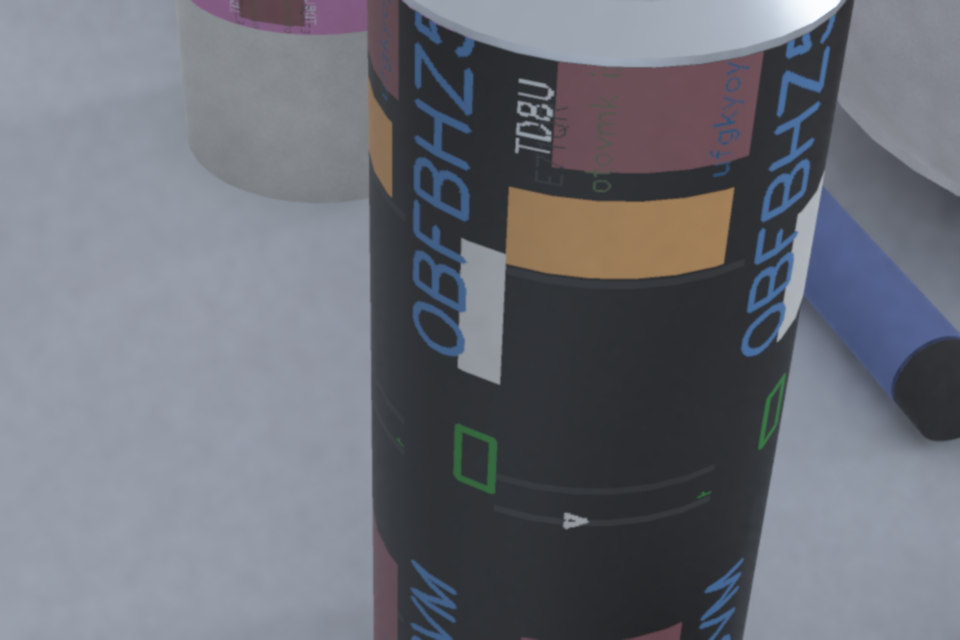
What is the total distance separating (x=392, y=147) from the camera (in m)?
0.200

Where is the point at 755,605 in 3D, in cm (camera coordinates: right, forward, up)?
(4.5, 29.8, -4.6)

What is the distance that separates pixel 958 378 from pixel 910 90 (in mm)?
109

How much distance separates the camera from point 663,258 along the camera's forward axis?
0.633ft

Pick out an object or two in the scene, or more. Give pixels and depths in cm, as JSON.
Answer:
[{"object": "marker", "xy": [885, 321], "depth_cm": 33.3}]

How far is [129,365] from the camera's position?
1.117 feet

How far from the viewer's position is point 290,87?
0.366 m

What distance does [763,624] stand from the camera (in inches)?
11.60

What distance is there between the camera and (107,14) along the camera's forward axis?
1.455 ft

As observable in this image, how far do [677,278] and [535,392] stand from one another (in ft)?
0.071

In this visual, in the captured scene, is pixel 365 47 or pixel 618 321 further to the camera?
pixel 365 47

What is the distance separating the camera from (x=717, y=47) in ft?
0.587

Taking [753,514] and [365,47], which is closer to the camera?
[753,514]

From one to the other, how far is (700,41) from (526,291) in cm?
3.4

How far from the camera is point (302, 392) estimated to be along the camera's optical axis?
33.6 cm

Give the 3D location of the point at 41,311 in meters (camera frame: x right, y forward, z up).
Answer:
(-0.084, 0.352, 0.002)

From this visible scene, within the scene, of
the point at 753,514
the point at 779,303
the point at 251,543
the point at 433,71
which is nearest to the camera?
the point at 433,71
